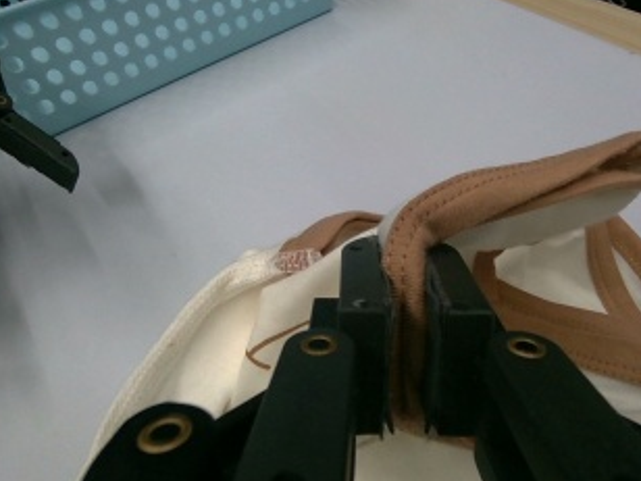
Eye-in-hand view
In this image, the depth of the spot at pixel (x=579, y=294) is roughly 19.2 cm.
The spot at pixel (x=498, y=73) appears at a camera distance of 30.8 cm.
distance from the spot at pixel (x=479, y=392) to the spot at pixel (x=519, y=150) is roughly 21.9 cm
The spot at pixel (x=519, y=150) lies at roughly 25.7 cm from the camera.
